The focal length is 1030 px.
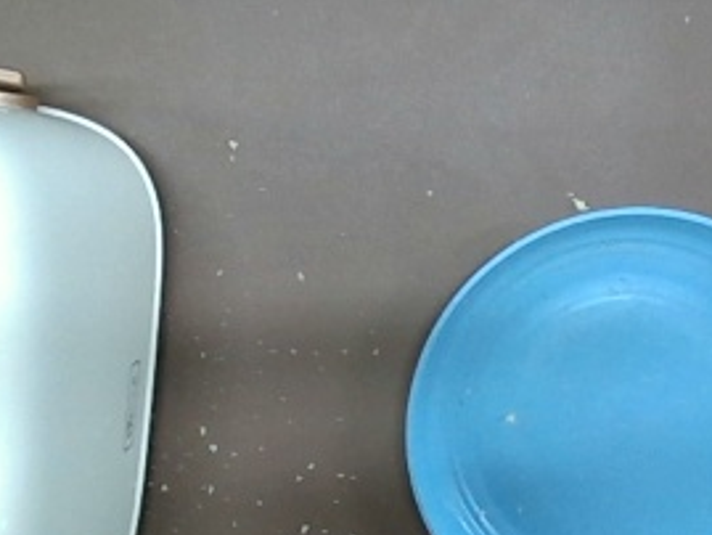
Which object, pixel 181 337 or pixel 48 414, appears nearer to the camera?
pixel 48 414

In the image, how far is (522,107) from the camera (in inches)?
17.84

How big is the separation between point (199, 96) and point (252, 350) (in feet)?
0.376

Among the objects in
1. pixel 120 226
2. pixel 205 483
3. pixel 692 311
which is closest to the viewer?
pixel 120 226

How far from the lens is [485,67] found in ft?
1.485

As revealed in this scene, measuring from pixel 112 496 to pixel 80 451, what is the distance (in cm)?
5.9

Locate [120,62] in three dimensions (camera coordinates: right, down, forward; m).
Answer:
(-0.102, -0.089, 0.463)

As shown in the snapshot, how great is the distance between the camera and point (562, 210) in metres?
0.456

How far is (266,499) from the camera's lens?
0.475 metres

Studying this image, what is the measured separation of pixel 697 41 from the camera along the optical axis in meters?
0.446

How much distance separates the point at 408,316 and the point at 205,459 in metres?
0.115

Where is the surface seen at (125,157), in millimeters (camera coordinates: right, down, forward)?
(-95, -45, 441)

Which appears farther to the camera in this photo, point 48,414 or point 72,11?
point 72,11

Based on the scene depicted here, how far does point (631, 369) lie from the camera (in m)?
0.452

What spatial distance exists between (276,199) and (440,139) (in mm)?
78

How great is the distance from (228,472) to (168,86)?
176 millimetres

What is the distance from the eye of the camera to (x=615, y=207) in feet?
1.489

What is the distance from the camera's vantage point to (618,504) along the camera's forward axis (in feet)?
1.499

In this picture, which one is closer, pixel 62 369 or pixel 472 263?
pixel 62 369

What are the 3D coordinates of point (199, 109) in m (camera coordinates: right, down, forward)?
(-0.068, -0.069, 0.462)

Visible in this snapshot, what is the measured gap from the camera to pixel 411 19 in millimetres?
453

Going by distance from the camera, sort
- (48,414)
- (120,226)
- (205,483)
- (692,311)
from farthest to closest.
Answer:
(205,483)
(692,311)
(120,226)
(48,414)

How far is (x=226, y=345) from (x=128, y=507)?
0.270ft
